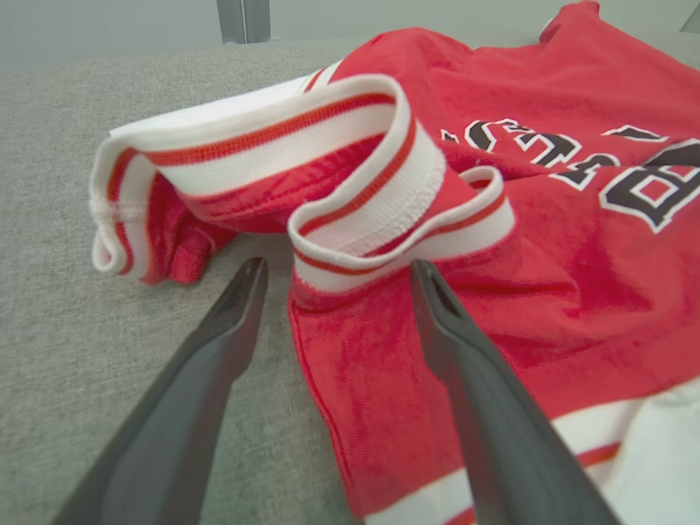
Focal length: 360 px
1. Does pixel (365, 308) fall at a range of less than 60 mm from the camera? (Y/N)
N.
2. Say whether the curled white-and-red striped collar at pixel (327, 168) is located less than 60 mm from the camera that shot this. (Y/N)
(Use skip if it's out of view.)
N.
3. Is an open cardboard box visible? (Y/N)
N.
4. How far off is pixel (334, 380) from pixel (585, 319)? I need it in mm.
A string stretched from pixel (585, 319) to pixel (334, 380) would measure 82 mm.
